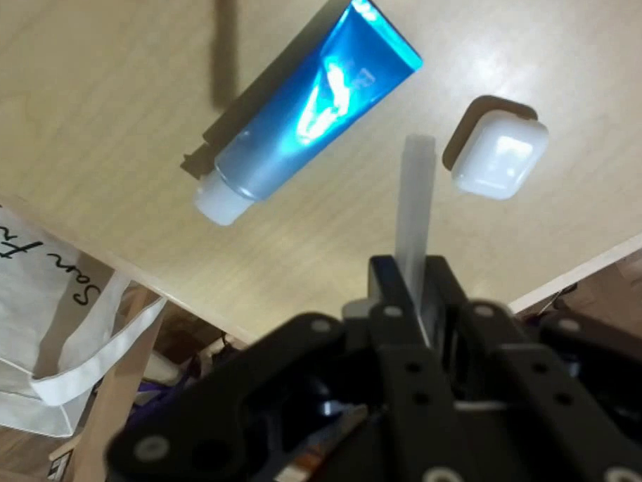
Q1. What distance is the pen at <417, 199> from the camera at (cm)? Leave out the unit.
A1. 16.0

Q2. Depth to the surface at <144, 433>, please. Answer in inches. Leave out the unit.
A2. 3.4

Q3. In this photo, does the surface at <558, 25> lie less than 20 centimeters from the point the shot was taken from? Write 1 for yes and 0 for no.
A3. 0

